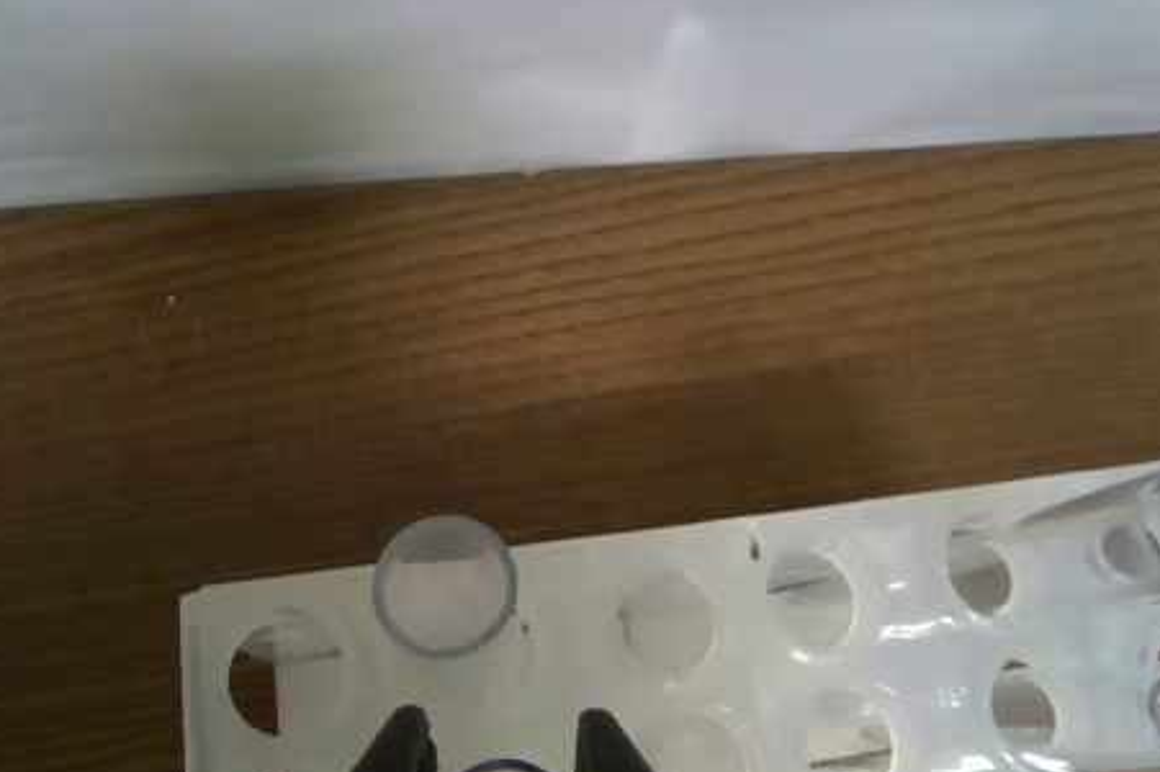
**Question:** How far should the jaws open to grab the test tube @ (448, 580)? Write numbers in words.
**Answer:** two centimetres

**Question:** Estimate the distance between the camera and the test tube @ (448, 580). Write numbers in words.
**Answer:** thirteen centimetres

